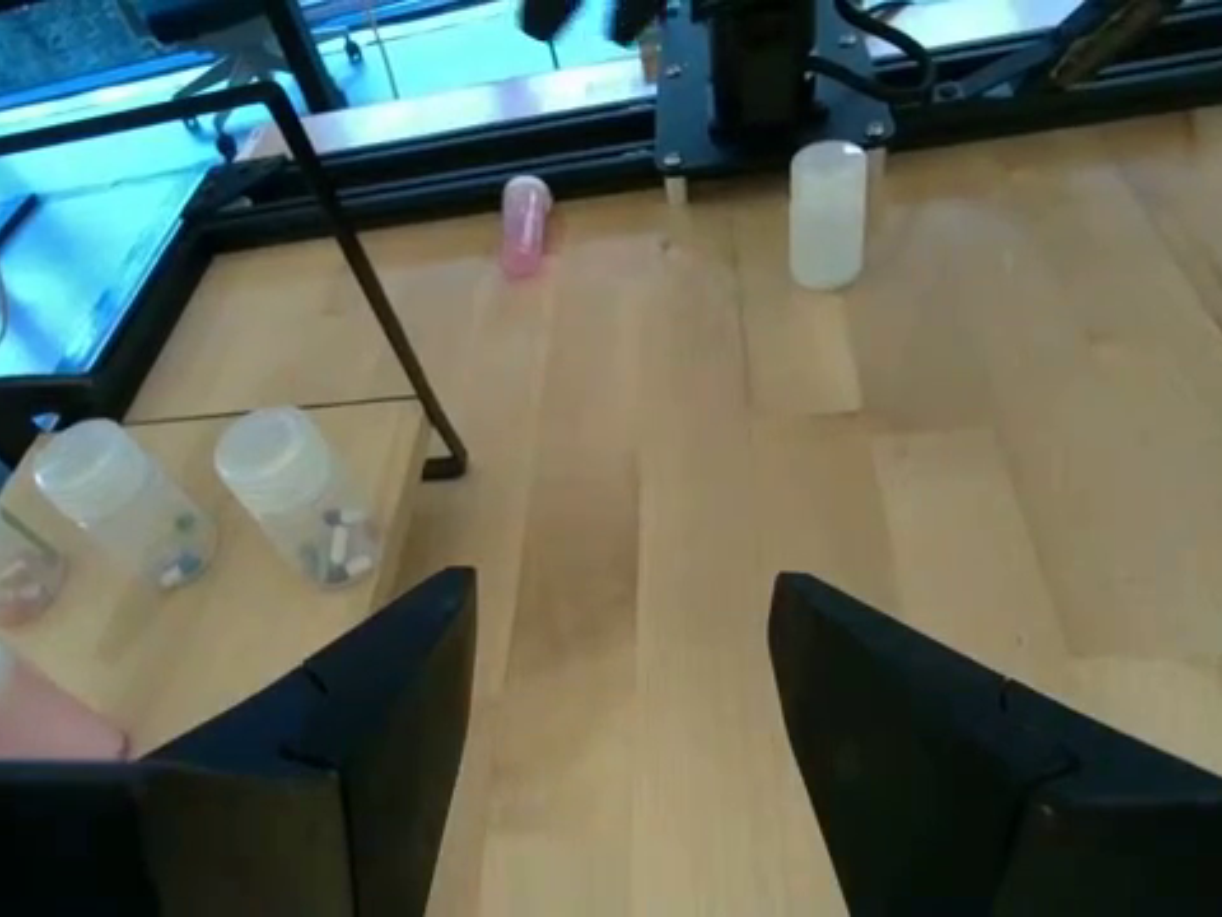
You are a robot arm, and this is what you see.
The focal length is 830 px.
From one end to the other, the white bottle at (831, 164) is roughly 6.6 centimetres.
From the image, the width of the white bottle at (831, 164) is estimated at 3.2 centimetres.
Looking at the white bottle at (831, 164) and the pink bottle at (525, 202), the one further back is the pink bottle.
